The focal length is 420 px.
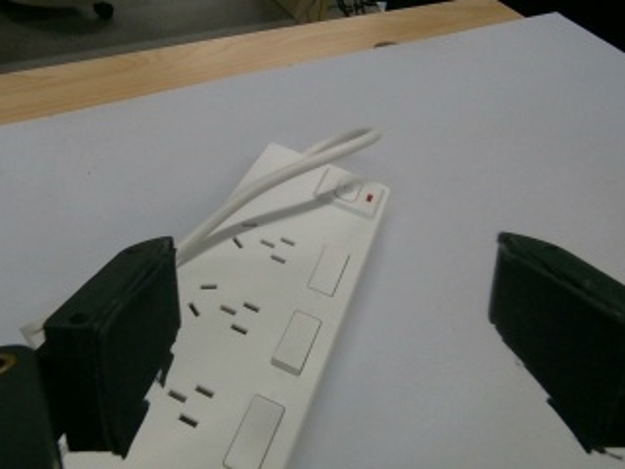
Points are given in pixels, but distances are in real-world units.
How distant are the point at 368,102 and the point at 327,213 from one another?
16.0 cm

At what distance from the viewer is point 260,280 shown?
0.21 meters

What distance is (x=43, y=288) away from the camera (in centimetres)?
21.3

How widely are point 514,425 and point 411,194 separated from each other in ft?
0.51

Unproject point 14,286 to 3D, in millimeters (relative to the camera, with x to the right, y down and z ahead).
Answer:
(-156, 27, 211)

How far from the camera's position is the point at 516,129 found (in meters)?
0.38

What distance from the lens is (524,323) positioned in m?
0.09

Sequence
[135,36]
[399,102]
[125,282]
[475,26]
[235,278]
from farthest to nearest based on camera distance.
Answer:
[135,36], [475,26], [399,102], [235,278], [125,282]

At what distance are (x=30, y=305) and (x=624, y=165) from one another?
44.7cm

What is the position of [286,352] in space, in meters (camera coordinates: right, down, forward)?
(-0.012, 0.053, 0.189)

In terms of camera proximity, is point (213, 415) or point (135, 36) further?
point (135, 36)

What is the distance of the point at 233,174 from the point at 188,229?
55 mm

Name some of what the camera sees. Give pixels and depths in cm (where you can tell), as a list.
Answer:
- small red light [370, 198]: 25.7 cm
- looped cord [262, 186]
- strip [268, 323]: 19.7 cm

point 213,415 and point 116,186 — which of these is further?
point 116,186

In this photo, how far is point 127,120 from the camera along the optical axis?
0.995ft

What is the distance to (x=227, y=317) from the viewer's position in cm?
19.5

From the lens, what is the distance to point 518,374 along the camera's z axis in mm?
230

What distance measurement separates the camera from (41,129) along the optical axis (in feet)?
0.93
